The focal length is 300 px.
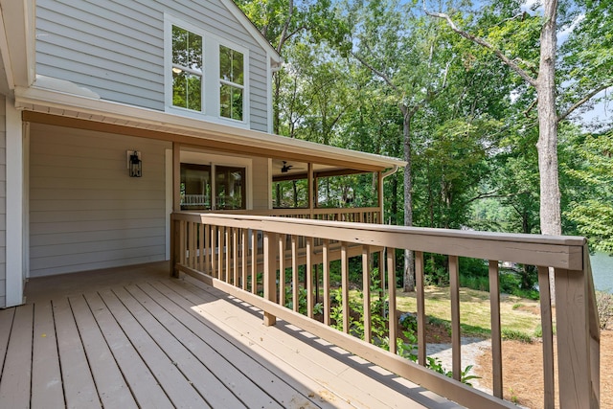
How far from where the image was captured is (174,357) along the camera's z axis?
7.18 feet

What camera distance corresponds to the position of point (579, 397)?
1168 millimetres

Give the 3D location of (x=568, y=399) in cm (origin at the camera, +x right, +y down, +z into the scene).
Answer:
(104, 77, 120)

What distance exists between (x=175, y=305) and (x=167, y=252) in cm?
276

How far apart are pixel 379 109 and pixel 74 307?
15293 mm

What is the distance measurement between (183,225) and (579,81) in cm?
1382

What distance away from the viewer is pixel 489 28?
10.5 m

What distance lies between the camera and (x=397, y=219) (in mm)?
16344

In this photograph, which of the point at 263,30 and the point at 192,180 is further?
the point at 263,30

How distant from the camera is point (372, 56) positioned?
1480 cm

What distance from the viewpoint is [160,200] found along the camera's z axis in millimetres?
5672

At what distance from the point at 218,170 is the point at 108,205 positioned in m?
2.29

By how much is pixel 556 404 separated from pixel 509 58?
35.7 feet

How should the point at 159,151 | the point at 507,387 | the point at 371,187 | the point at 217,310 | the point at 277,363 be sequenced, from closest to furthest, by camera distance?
the point at 277,363 → the point at 217,310 → the point at 507,387 → the point at 159,151 → the point at 371,187

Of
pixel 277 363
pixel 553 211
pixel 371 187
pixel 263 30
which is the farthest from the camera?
pixel 371 187

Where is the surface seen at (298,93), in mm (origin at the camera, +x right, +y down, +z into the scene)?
(-436, -5952, 16219)

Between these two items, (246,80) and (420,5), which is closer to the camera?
(246,80)

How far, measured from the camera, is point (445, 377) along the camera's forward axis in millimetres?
1573

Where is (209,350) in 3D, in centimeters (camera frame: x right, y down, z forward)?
(-74, 111, 231)

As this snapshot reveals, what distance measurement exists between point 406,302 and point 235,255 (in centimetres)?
843

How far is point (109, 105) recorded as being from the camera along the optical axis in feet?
11.2

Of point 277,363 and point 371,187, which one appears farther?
point 371,187

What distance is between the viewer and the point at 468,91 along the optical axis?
14.7 meters
